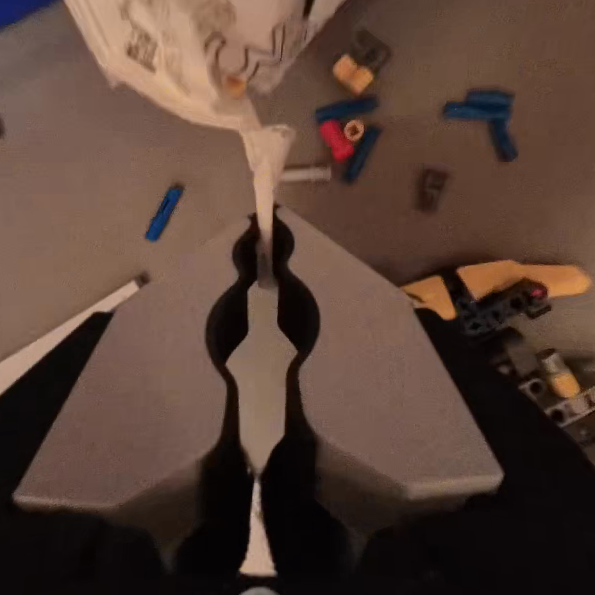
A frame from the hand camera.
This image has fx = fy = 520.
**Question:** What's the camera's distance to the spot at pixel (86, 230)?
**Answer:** 21.4 centimeters

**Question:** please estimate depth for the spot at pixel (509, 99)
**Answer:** 19.3 centimeters

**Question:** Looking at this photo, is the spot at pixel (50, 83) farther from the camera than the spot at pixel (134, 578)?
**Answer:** Yes

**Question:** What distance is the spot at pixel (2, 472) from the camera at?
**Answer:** 6.7 centimeters

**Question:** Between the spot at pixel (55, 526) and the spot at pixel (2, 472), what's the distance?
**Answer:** 1.2 centimeters

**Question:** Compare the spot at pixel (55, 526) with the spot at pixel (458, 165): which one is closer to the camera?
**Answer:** The spot at pixel (55, 526)

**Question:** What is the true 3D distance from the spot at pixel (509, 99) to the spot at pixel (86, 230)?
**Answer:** 17.7 centimeters

